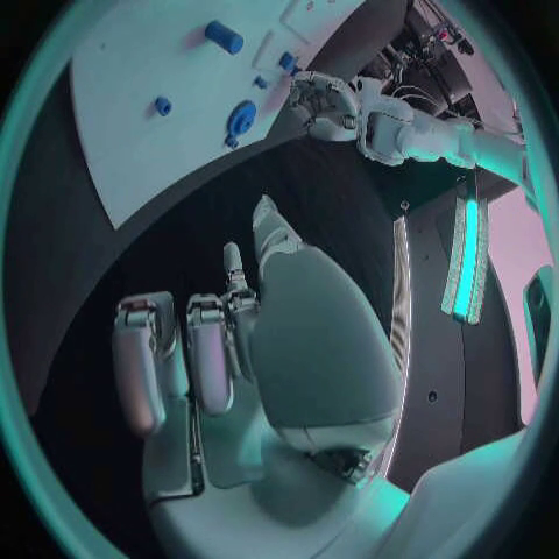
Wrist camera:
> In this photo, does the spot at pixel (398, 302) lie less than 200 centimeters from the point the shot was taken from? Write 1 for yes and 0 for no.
1
